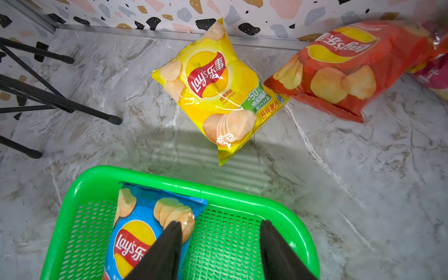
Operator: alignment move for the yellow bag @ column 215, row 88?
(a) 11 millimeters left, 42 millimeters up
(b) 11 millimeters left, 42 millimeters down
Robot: (a)
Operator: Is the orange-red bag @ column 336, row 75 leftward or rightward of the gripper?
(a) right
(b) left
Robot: (a)
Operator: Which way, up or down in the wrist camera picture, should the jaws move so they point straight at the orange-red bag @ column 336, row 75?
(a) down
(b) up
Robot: (b)
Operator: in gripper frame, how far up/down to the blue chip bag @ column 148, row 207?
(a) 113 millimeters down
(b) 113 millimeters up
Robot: (a)
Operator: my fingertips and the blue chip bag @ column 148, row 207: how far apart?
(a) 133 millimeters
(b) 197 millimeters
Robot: (b)
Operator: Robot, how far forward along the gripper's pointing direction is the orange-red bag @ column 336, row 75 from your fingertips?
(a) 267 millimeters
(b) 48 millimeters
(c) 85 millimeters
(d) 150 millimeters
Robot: (d)
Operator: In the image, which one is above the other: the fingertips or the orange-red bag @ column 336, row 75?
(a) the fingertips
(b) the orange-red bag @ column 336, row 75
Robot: (b)
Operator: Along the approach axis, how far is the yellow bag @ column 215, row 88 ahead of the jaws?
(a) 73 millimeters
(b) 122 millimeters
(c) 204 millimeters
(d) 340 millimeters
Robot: (c)
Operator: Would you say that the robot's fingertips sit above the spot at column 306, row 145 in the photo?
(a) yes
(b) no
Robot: (b)
